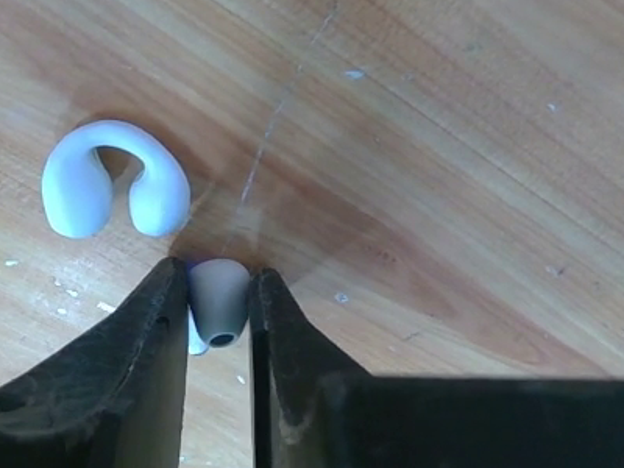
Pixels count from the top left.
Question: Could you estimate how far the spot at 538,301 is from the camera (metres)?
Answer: ~0.155 m

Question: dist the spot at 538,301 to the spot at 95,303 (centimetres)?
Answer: ~10.2 cm

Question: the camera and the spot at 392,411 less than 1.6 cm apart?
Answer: no

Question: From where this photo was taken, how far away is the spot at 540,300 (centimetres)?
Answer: ~15.4 cm

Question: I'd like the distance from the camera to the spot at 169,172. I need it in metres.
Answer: ~0.123 m

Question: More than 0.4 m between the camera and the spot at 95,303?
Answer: no

